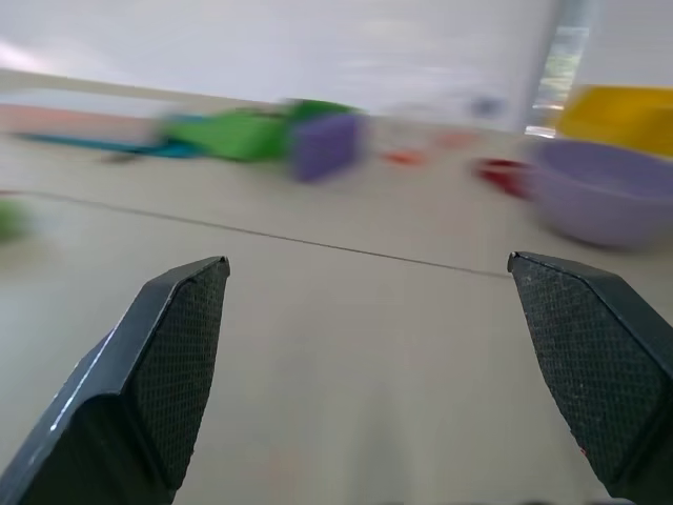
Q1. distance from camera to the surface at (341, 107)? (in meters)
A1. 0.431m

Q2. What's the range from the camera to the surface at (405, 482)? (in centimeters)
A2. 15.5cm

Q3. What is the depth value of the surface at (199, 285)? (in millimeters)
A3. 82mm

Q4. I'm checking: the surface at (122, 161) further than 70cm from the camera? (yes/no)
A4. No

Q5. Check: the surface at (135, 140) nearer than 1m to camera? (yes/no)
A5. Yes

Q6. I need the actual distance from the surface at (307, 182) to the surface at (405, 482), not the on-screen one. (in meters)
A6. 0.286m

